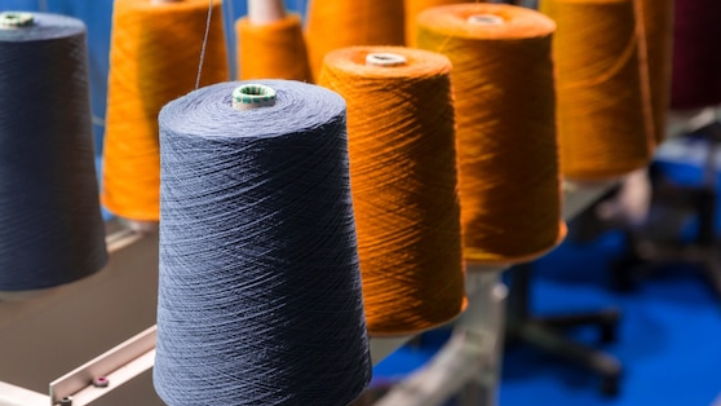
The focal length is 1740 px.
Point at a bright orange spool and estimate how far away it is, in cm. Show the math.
Pixel: (402, 186)
Endpoints: (386, 47), (417, 331)
Span in pixels = sqrt((417 - 386)^2 + (331 - 47)^2) = 286 px
Physical span ≈ 18.6 cm
Distance from the camera = focal length * physical span / span in pixels = 1740 * 18.6 / 286 = 113.2 cm
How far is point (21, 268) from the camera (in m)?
1.162
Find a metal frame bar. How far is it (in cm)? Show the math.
Pixel: (105, 373)
Endpoints: (52, 404), (155, 341)
Span in pixels = sqrt((155 - 52)^2 + (404 - 341)^2) = 121 px
Physical span ≈ 7.9 cm
Distance from the camera = focal length * physical span / span in pixels = 1740 * 7.9 / 121 = 113.6 cm
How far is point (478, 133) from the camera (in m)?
1.245
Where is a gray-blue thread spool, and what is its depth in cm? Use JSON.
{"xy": [257, 259], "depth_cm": 99.9}
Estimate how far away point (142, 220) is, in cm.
125.4
